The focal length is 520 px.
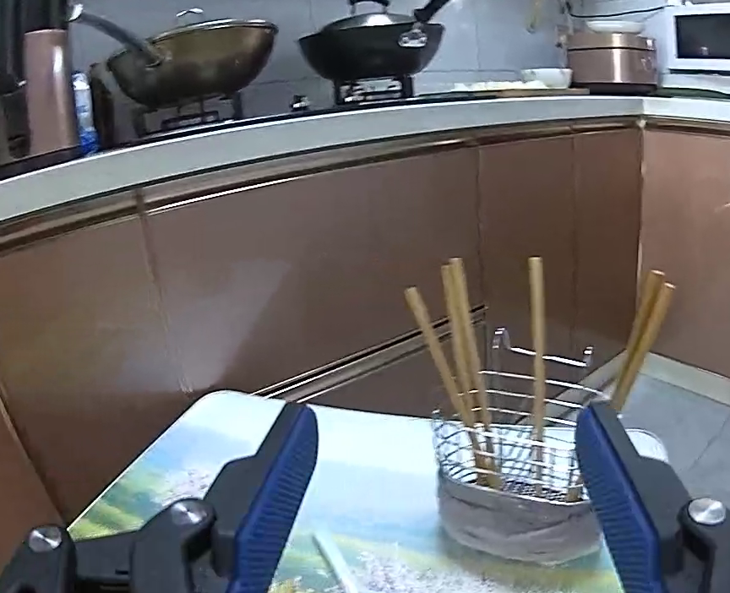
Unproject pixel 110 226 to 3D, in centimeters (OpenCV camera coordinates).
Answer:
(-32.1, -8.1, 58.9)

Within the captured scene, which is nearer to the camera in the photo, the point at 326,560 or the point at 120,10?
the point at 326,560

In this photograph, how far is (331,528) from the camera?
0.459 m

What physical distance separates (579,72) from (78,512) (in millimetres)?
1775

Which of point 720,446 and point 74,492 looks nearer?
point 74,492

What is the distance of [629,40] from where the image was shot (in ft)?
4.412

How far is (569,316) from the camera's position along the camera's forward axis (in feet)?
3.774

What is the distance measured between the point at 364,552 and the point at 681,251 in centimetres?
113.6

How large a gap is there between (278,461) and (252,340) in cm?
65.4

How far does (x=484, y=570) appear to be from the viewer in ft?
1.266

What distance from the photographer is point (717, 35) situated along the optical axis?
1.238 m

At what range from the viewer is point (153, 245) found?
0.626m

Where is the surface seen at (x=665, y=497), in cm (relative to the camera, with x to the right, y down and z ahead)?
(5.2, 3.7, 7.7)

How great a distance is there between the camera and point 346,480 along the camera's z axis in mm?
521

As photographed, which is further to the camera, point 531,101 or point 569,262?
point 569,262

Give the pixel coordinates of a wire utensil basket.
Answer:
[522, 484]

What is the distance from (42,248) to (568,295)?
3.408ft

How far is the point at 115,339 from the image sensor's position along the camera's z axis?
627 mm
